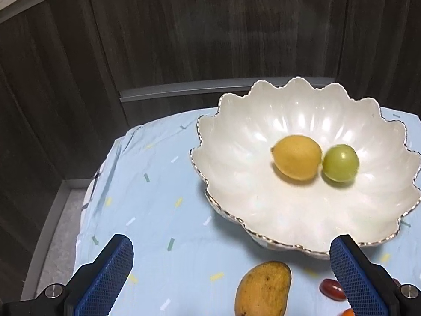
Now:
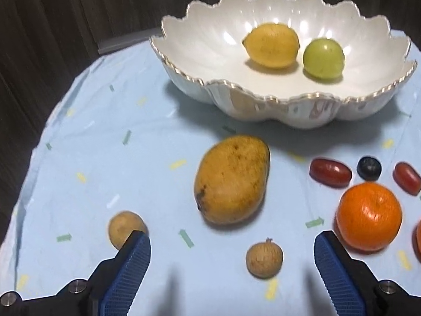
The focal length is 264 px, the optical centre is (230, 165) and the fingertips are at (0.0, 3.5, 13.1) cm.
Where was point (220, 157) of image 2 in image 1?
[256, 289]
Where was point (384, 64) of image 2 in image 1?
[396, 175]
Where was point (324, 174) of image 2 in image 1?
[330, 292]
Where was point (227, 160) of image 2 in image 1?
[261, 292]
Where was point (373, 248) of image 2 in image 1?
out of view
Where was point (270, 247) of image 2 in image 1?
out of view
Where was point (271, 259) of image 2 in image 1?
out of view
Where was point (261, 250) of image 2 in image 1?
out of view
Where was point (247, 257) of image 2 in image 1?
out of view
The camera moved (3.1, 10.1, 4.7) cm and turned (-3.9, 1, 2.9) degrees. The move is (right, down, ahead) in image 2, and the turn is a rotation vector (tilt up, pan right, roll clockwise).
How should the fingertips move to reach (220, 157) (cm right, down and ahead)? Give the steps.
Same point in image 1: (256, 289)
Lens distortion: too large to triangulate
Estimated depth ≈ 17.9 cm
Right of the camera = (x - centre x) · depth / focal length = (220 - 230) · 17.9 / 264 = -0.7 cm
Down from the camera = (y - centre y) · depth / focal length = (157 - 165) · 17.9 / 264 = -0.5 cm
Offset = (right, down, depth) - fingertips = (-0.7, -0.5, 17.9) - (0.0, 3.5, 13.1) = (-0.7, -4.0, 4.8) cm
Would the fingertips close on that exact spot? no
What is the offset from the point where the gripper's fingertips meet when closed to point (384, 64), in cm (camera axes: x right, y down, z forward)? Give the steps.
Same point in image 1: (396, 175)
Lens distortion: too large to triangulate
Estimated depth ≈ 25.0 cm
Right of the camera ≈ 17.7 cm
Down from the camera ≈ -11.6 cm
Offset = (right, down, depth) - fingertips = (17.7, -11.6, 25.0) - (0.0, 3.5, 13.1) = (17.7, -15.1, 11.9) cm
Would the fingertips close on that exact spot? no
